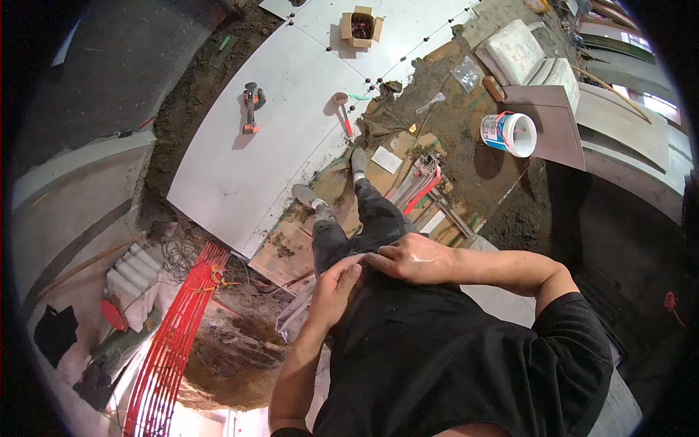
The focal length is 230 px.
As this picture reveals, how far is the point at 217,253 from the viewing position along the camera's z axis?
1670mm

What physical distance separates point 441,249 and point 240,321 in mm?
2469

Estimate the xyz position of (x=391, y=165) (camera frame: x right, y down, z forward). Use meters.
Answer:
(0.255, -0.428, 1.490)

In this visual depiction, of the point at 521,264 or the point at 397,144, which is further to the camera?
the point at 397,144

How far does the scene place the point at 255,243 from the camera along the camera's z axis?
1.626 meters

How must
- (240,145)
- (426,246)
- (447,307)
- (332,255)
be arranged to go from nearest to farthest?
(447,307) < (426,246) < (332,255) < (240,145)

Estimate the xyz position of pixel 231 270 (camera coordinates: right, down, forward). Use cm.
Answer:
(-109.3, 37.7, 177.0)

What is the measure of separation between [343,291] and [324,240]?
0.497m

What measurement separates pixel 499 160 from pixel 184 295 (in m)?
2.967

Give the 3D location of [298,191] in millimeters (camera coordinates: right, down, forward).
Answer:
(-377, -251, 1493)

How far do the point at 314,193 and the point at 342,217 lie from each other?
0.272 metres

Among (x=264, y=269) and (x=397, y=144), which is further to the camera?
(x=264, y=269)

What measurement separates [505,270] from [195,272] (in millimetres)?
2059

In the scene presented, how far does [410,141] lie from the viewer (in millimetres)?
1471

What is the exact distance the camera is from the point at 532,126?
1.224 m

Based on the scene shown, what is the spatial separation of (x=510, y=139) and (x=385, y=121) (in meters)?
0.944

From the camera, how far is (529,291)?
0.322 meters

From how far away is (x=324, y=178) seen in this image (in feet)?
4.884

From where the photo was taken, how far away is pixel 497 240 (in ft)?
6.922

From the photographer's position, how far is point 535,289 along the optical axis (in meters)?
0.312

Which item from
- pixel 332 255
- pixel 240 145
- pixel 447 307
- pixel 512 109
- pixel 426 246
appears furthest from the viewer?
pixel 512 109

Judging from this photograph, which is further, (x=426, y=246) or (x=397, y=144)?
(x=397, y=144)

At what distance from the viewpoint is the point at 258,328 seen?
2.168m
